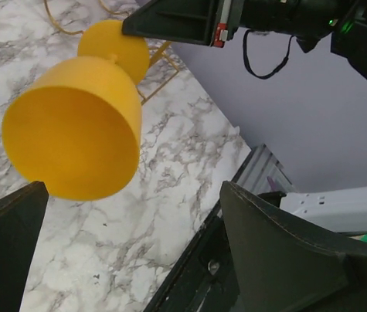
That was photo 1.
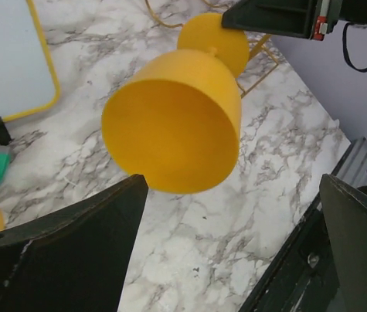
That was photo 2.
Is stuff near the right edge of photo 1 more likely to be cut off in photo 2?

yes

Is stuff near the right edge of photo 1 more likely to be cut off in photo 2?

yes

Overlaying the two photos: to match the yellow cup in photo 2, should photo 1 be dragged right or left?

right

